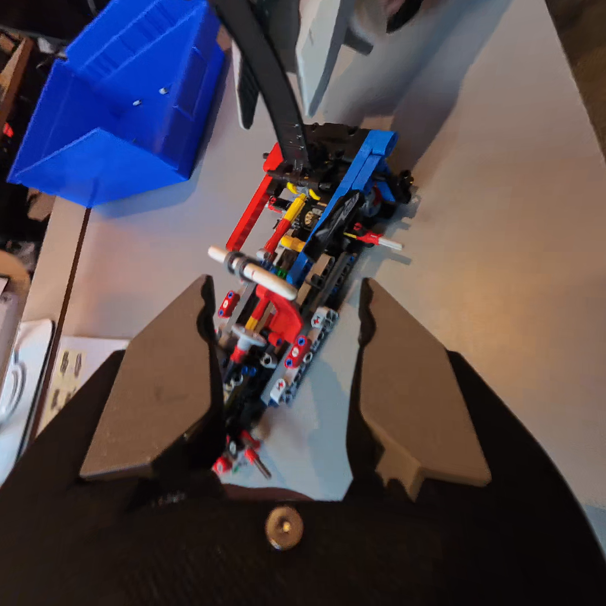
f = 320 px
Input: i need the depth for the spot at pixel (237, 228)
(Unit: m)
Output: 0.223
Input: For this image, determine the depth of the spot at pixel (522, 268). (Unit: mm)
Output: 172
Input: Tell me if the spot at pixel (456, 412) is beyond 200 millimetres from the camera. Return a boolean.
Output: false
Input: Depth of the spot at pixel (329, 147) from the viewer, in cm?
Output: 20.2
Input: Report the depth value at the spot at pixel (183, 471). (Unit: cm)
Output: 6.5
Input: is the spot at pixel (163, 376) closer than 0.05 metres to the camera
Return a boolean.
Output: false
